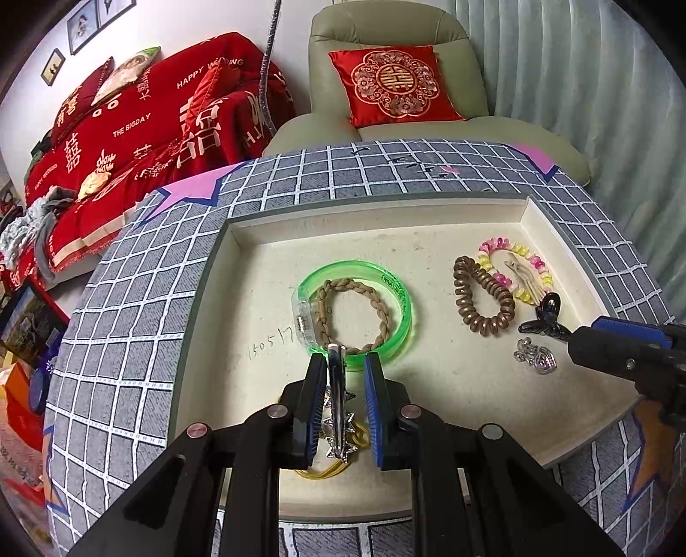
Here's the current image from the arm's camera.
the red cushion at pixel [394, 82] camera depth: 68.4 centimetres
camera-nearest of the silver star hair clip at pixel [339, 411] and the cream tray at pixel [265, 300]: The silver star hair clip
distance the yellow elastic at pixel [325, 471] to the red cushion at pixel [394, 82]: 101.2 centimetres
the yellow elastic at pixel [325, 471] range from camera: 11.6 centimetres
depth to pixel [314, 136]: 56.5 centimetres
